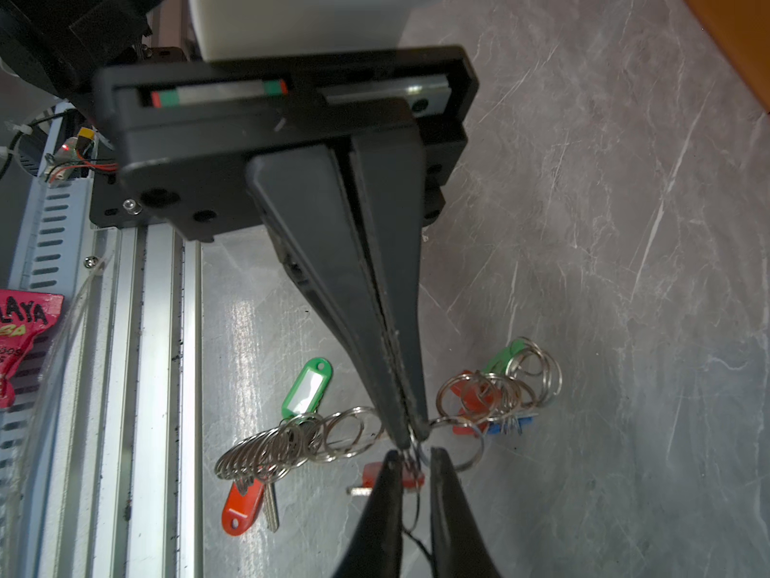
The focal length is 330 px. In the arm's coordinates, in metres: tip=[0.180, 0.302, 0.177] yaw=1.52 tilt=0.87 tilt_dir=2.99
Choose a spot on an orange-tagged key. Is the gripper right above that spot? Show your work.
Orange-tagged key: at (242, 506)
Going straight down, the gripper lands at: (387, 440)
Gap right in the picture ≈ -0.096 m
Gap up in the picture ≈ -0.037 m
Picture right, in the arm's axes = (cos(yaw), sin(yaw)) = (cos(1.52), sin(1.52)) = (0.051, 0.999)
Picture up, in the arm's axes = (-sin(yaw), cos(yaw)) = (-0.999, 0.051)
Move = gap right * picture right + gap up * picture up = -0.096 * (0.051, 0.999) + (-0.037) * (-0.999, 0.051) = (0.032, -0.098) m
Goal = tip + move = (0.180, 0.302) + (0.032, -0.098) = (0.212, 0.204) m
Distance to move = sqrt(0.032^2 + (-0.098)^2) = 0.103 m
Lined up (within 0.02 m)? 0.103 >= 0.02, so no
